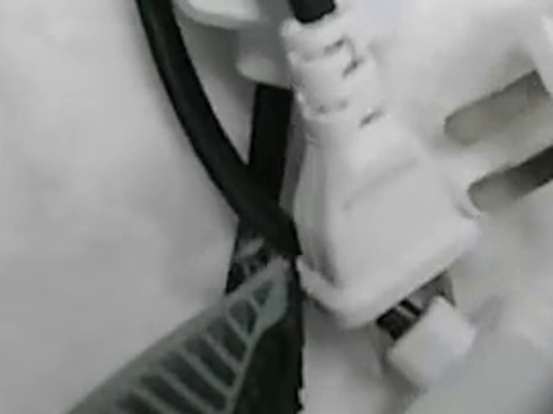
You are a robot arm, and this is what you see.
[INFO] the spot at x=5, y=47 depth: 12 cm.
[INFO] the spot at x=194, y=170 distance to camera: 12 cm.
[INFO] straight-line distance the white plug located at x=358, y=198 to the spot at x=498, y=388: 3 cm.
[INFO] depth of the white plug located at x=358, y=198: 10 cm.
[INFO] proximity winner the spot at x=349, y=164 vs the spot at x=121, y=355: The spot at x=349, y=164.
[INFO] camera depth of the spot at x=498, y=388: 11 cm.
